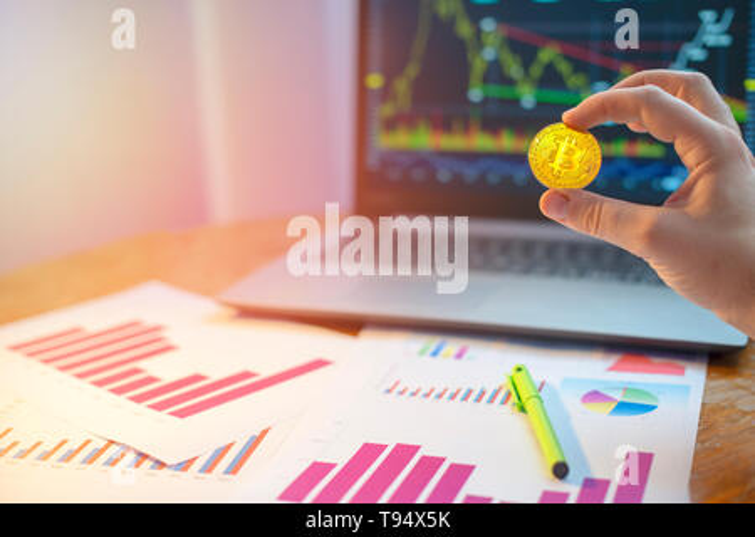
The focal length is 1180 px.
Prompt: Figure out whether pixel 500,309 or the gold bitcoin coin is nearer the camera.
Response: gold bitcoin coin

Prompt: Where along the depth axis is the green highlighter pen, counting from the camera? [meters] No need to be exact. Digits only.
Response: 0.64

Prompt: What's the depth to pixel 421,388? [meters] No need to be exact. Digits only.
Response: 0.70

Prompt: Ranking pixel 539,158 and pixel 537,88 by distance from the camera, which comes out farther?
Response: pixel 537,88

